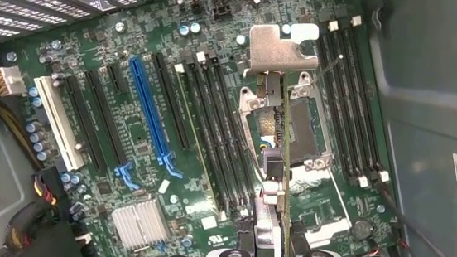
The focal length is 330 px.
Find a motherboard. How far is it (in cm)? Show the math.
Pixel: (146, 110)
Opposite edges: (60, 173), (374, 82)
Span in pixels = sqrt((374 - 60)^2 + (173 - 82)^2) = 327 px
Real span ≈ 30.7 cm
Distance from the camera = focal length * real span / span in pixels = 330 * 30.7 / 327 = 31.0 cm
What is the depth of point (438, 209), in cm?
25.0
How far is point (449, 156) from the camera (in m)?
0.218
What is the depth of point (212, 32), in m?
0.289
